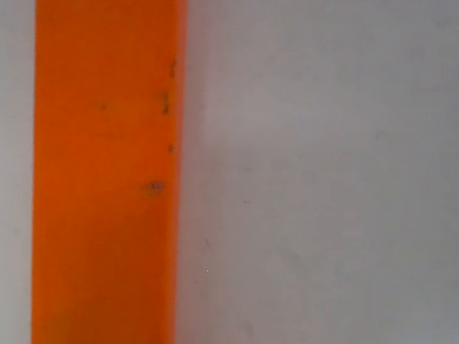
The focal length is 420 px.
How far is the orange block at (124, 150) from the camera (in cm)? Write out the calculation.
Actual size ~ 2.8 cm
Edges: (34, 149), (179, 152)
Size in the image = sqrt((179 - 34)**2 + (152 - 149)**2) = 145 px
Distance = focal length * actual size / size in the image = 420 * 2.8 / 145 = 8.1 cm
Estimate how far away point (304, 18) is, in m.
0.08
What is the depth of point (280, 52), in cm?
8.4
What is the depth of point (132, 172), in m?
0.08
